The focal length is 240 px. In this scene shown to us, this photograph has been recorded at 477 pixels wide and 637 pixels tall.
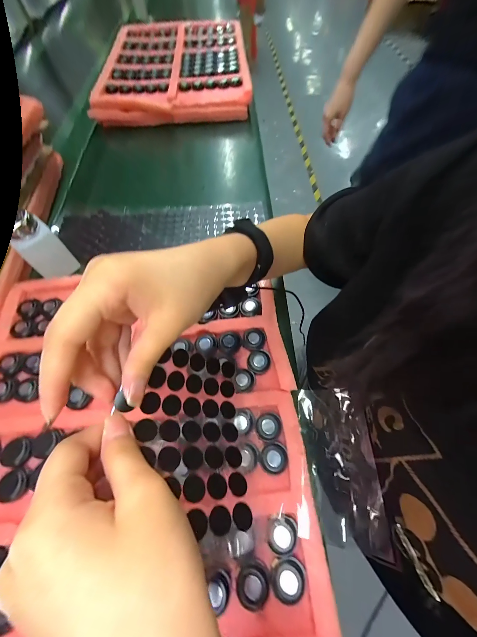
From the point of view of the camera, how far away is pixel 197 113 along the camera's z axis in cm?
59.1

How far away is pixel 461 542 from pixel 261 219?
0.452 m

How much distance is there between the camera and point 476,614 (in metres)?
0.123

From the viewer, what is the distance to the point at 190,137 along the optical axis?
0.635 metres

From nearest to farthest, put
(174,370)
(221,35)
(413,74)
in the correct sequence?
(174,370) → (413,74) → (221,35)

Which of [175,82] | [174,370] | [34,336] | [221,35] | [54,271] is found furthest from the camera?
[221,35]

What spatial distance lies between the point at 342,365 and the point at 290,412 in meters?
0.107

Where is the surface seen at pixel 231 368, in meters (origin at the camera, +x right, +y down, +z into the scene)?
(-0.006, 0.042, 0.205)

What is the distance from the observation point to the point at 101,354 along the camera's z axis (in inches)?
5.65

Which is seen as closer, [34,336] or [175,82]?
[34,336]

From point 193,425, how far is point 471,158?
0.785 feet

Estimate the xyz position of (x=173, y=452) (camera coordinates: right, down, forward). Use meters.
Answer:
(-0.039, 0.080, 0.146)

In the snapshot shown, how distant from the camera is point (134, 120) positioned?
0.600 metres

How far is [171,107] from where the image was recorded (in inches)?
22.58

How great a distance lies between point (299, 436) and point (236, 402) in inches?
2.96

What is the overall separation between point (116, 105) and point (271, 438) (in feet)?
2.530

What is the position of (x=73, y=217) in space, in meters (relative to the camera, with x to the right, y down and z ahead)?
(-0.309, -0.189, 0.456)

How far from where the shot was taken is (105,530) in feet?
0.285

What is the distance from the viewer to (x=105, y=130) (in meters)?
0.631

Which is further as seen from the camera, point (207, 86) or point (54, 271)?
point (207, 86)

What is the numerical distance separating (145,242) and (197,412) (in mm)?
357

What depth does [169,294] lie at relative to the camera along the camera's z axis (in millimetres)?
134
